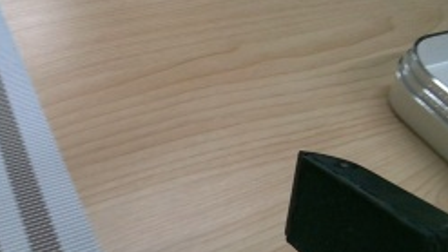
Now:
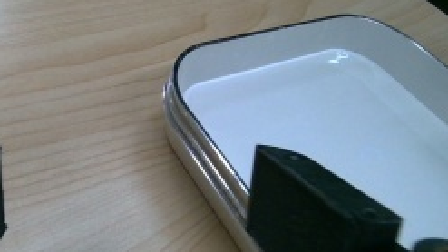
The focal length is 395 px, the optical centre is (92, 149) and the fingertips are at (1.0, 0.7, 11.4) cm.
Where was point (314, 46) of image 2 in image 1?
out of view
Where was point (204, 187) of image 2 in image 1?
[439, 145]
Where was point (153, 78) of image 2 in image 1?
[364, 67]
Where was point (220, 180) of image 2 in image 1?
out of view
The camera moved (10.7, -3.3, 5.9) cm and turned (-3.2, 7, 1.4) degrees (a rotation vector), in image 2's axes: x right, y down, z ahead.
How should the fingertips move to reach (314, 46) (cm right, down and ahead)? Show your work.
Same point in image 1: out of view, so can't triangulate
Estimated depth ≈ 21.7 cm
Right of the camera = (x - centre x) · depth / focal length = (314 - 92) · 21.7 / 395 = 12.2 cm
Down from the camera = (y - centre y) · depth / focal length = (46 - 149) · 21.7 / 395 = -5.7 cm
From the fingertips = (right, down, depth) - fingertips = (12.2, -5.7, 21.7) - (1.0, 0.7, 11.4) = (11.2, -6.4, 10.3) cm
Would closing now pinch that exact spot? no
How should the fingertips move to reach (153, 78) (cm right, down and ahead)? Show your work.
Same point in image 1: (364, 67)
Lens distortion: small
Without the rotation = (364, 67) rotated by (3.2, -7, -1.4) degrees = (299, 45)
Parallax in x = 299 - 153 = 146 px
Pixels from centre = 299 - 92 = 207 px
Depth = (focal length · move right - pixels from centre · move ahead) / parallax = (395 · 10.7 - 207 · 5.9) / 146 = (4226.5 - 1221.3) / 146 = 3005.2 / 146 = 20.6 cm
Right of the camera = (x - centre x) · depth / focal length = (153 - 92) · 20.6 / 395 = 3.2 cm
Down from the camera = (y - centre y) · depth / focal length = (78 - 149) · 20.6 / 395 = -3.7 cm
From the fingertips = (right, down, depth) - fingertips = (3.2, -3.7, 20.6) - (1.0, 0.7, 11.4) = (2.2, -4.4, 9.2) cm
Would closing now pinch that exact spot? no
